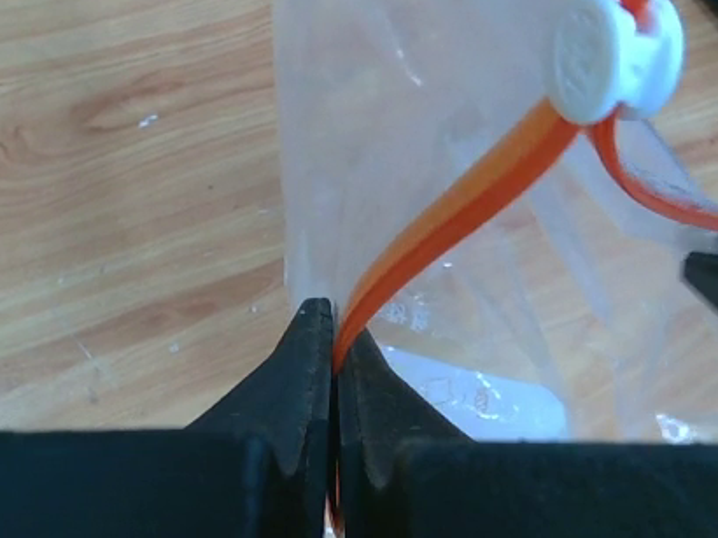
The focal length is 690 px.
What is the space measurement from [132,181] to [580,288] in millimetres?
240

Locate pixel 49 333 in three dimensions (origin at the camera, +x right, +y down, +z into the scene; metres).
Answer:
(-0.130, 0.027, 0.285)

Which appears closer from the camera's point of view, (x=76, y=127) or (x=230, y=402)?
(x=230, y=402)

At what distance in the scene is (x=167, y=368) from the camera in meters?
0.30

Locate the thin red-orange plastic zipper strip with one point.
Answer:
(466, 202)

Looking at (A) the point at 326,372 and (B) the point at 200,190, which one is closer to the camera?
(A) the point at 326,372

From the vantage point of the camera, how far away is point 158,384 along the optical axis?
0.30 metres

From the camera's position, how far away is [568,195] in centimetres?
37.7

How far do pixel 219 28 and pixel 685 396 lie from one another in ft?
1.06

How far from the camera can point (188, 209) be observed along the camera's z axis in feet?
1.01

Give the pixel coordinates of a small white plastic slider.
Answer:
(613,53)

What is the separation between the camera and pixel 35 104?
0.29 meters

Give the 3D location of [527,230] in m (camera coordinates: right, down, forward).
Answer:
(0.090, -0.021, 0.367)

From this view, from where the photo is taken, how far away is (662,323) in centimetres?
39.4

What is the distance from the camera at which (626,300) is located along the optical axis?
0.39 m

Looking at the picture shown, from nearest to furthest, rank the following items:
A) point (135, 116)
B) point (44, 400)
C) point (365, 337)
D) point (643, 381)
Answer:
1. point (365, 337)
2. point (44, 400)
3. point (135, 116)
4. point (643, 381)

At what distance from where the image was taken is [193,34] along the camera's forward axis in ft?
1.03

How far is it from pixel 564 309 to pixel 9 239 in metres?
0.28

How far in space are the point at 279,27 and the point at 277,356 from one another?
255mm
